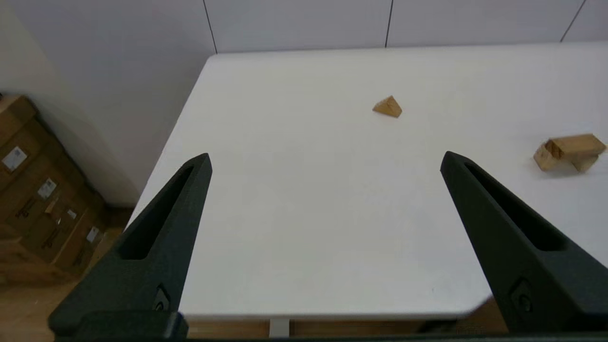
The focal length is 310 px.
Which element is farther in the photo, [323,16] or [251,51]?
[251,51]

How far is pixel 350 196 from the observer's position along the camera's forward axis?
16.32 inches

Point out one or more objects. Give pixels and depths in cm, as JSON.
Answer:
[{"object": "small triangular block", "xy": [387, 106], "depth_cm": 53.2}]

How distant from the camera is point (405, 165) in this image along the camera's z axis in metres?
0.453

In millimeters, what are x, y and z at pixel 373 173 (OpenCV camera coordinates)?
(93, -2, 442)

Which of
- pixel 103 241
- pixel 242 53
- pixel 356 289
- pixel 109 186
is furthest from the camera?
pixel 103 241

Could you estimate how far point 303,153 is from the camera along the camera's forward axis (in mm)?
474

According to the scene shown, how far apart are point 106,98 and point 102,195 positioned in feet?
1.543

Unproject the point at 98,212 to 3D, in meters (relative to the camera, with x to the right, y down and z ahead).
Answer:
(-0.766, 0.136, 1.106)

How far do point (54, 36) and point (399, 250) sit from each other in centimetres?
83.5

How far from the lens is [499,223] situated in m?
0.087

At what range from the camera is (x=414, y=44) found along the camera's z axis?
2.296 ft

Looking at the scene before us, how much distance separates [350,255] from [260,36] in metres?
0.540

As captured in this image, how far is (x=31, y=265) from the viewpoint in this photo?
91.6cm

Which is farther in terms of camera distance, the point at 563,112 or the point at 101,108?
the point at 101,108

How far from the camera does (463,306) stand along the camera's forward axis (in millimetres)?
314

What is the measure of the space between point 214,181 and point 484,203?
39.3cm

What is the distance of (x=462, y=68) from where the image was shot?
636mm
